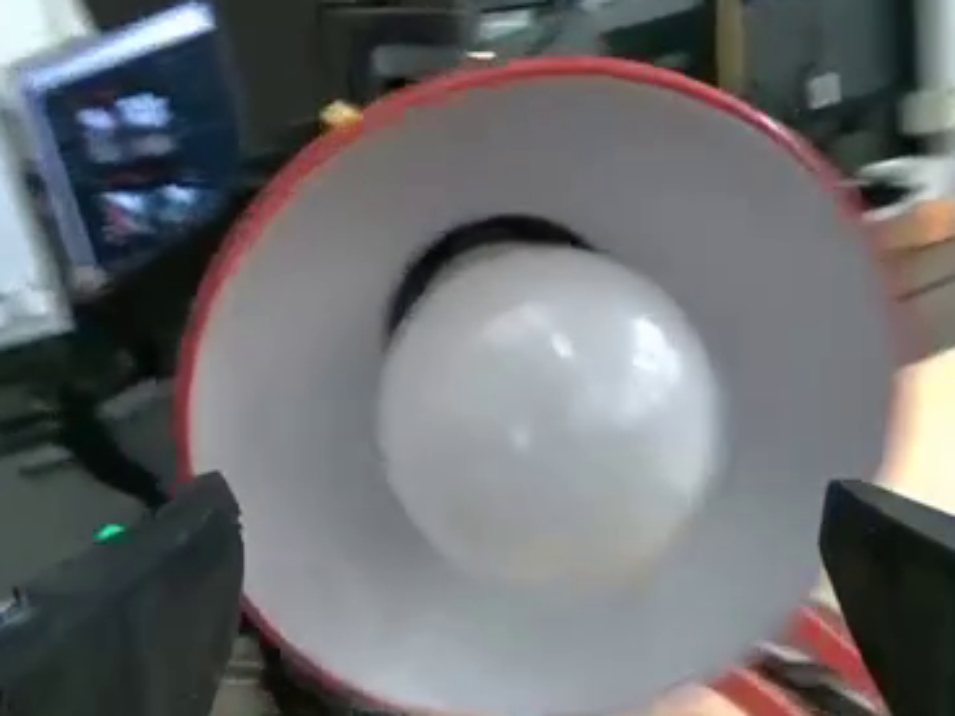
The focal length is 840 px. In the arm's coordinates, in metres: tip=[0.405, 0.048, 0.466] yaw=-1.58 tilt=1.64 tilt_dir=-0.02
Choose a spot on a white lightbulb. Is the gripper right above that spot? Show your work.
White lightbulb: at (554, 431)
Where the gripper would land: below the picture
Offset right in the picture ≈ 0.005 m
Offset up in the picture ≈ 0.038 m
Picture right, in the arm's axes = (cos(yaw), sin(yaw)) = (cos(-1.58), sin(-1.58)) = (-0.009, -1.000)
Picture up, in the arm's axes = (-sin(yaw), cos(yaw)) = (1.000, -0.009)
Move = offset right × picture right + offset up × picture up = 0.005 × (-0.009, -1.000) + 0.038 × (1.000, -0.009) = (0.038, -0.005) m
Goal = tip + move = (0.405, 0.048) + (0.038, -0.005) = (0.443, 0.043) m
Length of the move = √(0.038² + (-0.005)²) = 0.038 m
Lined up (within 0.02 m)? 0.038 ≥ 0.02, so no
